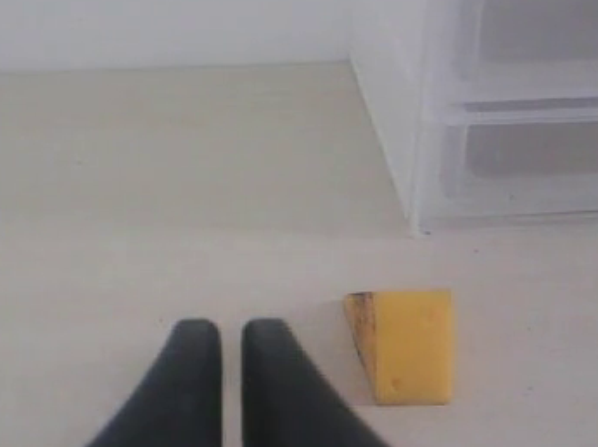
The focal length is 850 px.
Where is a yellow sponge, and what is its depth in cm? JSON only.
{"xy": [403, 346], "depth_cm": 35.9}
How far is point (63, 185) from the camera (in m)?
0.541
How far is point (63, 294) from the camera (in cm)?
44.4
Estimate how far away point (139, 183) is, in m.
0.539
